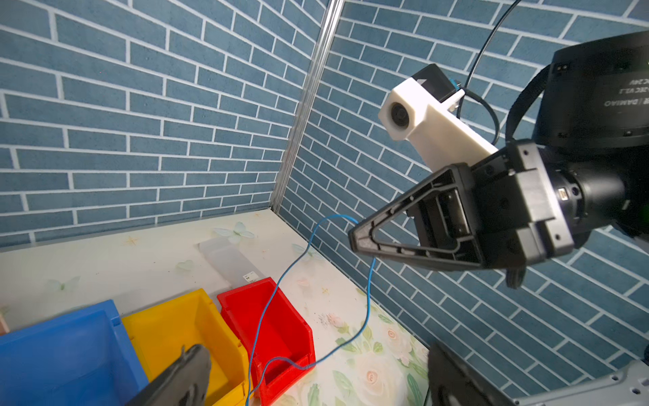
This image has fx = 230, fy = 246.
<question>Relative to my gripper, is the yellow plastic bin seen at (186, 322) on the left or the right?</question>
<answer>left</answer>
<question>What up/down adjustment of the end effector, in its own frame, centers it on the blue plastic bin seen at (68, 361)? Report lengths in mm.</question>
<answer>down 190 mm</answer>
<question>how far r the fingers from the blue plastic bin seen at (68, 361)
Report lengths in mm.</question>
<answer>382 mm</answer>
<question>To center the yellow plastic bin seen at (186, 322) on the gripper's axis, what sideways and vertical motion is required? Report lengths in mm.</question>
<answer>left 229 mm, down 245 mm</answer>
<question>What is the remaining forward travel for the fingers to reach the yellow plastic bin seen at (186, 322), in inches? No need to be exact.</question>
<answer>9 in</answer>
